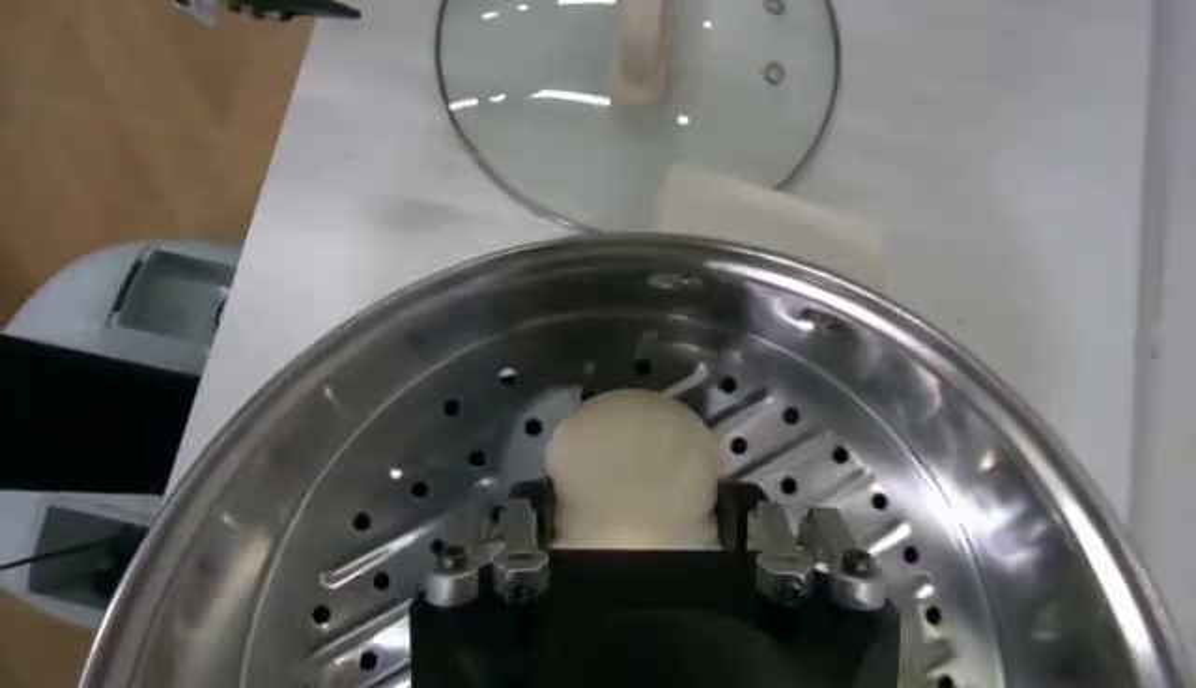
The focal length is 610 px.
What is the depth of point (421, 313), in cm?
22.5
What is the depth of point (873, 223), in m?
0.413
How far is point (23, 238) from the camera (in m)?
1.216
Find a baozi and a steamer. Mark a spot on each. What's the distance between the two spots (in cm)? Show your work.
Baozi: at (636, 472), depth ≈ 21.7 cm
Steamer: at (935, 449), depth ≈ 20.5 cm
Difference across the image ≈ 10.1 cm
Depth difference = 21.7 - 20.5 = 1.2 cm
Distance = sqrt(difference across the image^2 + depth difference^2) = sqrt(10.1^2 + 1.2^2) = 10.2 cm
